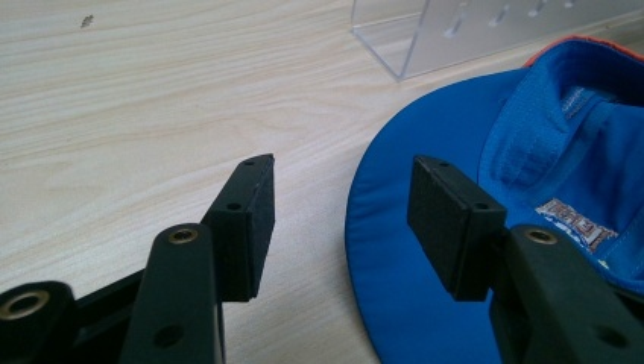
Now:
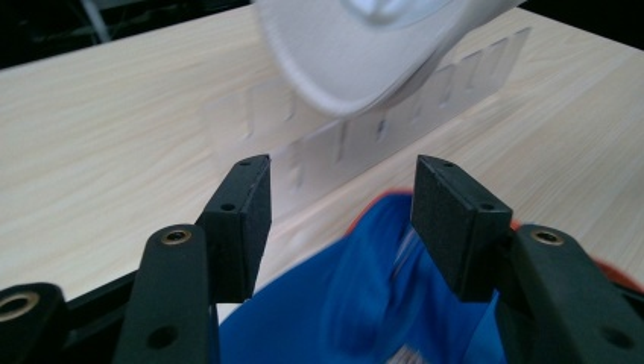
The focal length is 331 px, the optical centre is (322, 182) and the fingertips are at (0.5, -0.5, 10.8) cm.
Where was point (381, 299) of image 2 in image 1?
[561, 132]
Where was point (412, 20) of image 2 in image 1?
out of view
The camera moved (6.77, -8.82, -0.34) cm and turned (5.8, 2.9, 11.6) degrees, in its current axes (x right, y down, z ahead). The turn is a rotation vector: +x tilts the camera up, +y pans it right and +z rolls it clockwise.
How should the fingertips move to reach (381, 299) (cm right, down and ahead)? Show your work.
Match in image 1: (561, 132)
Lens distortion: small
With the camera's turn undone = (561, 132) rotated by (-5.8, -2.9, -11.6) degrees = (522, 124)
Parallax in y = 124 - 299 = -175 px
Pixels from centre = 124 - 182 = -58 px
Depth = (focal length * move down - pixels from centre * move ahead) / parallax = (331 * (-8.82) - (-58) * (-0.34)) / (-175) = (-2919.42 - 19.72) / (-175) = -2939.14 / (-175) = 16.8 cm
Right of the camera = (x - centre x) * depth / focal length = (381 - 322) * 16.8 / 331 = 3.0 cm
Down from the camera = (y - centre y) * depth / focal length = (299 - 182) * 16.8 / 331 = 5.9 cm
From the fingertips = (right, down, depth) - fingertips = (3.0, 5.9, 16.8) - (0.5, -0.5, 10.8) = (2.5, 6.4, 6.0) cm
If I closed now, would that point be between the fingertips? no
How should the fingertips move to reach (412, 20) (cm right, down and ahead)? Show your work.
Match in image 1: out of view, so can't triangulate
Depth ~ 18.6 cm
Right of the camera = (x - centre x) * depth / focal length = (412 - 322) * 18.6 / 331 = 5.1 cm
Down from the camera = (y - centre y) * depth / focal length = (20 - 182) * 18.6 / 331 = -9.1 cm
From the fingertips = (right, down, depth) - fingertips = (5.1, -9.1, 18.6) - (0.5, -0.5, 10.8) = (4.6, -8.6, 7.8) cm
If I closed now, would that point be between the fingertips? no
